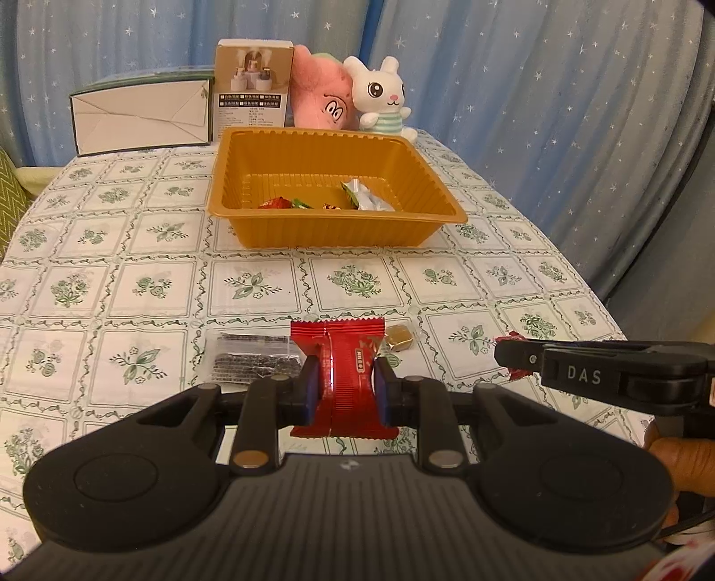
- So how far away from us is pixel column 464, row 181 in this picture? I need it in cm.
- It's 56.8 cm away.
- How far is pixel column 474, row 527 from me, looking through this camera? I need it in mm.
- Pixel column 474, row 527 sits about 41 mm away.
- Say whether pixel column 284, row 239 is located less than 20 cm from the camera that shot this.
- No
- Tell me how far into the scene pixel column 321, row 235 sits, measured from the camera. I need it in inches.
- Somewhere near 13.5 in.
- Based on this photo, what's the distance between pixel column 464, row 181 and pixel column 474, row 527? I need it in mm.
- About 604 mm, straight-line.
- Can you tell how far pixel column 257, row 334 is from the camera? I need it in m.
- It's 0.268 m away.
